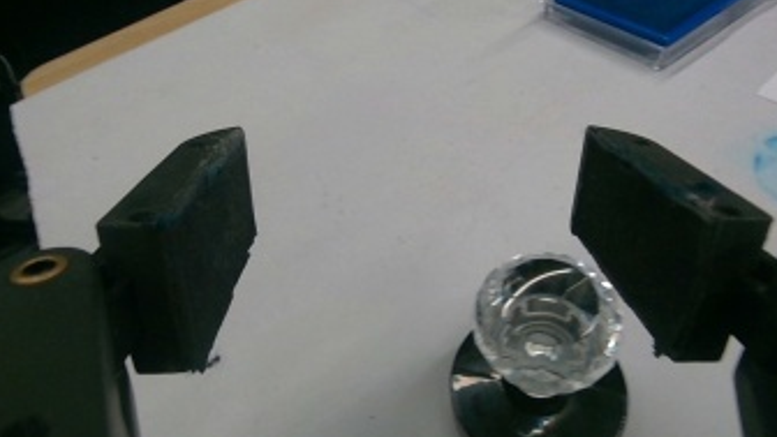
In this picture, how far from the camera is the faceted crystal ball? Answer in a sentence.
I'd estimate 130 millimetres.

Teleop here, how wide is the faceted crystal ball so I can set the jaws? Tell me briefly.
Somewhere near 35 millimetres.

